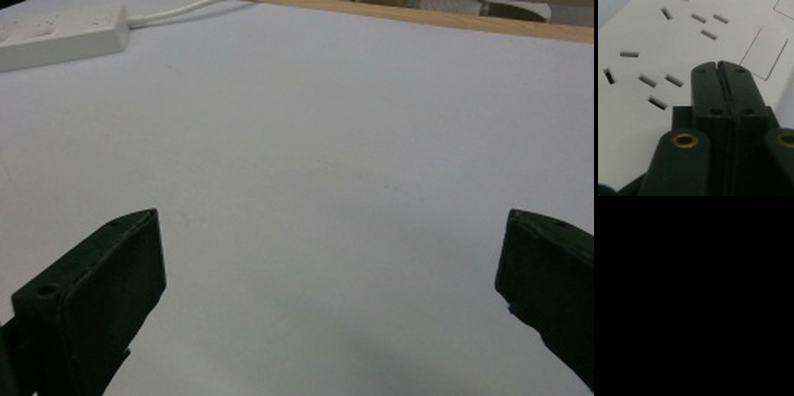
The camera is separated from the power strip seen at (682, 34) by 149 millimetres.
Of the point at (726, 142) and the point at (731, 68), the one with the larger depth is the point at (731, 68).
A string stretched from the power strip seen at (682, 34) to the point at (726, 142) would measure 80 millimetres.
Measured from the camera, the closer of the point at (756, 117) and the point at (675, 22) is the point at (756, 117).
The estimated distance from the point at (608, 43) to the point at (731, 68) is 63 millimetres.
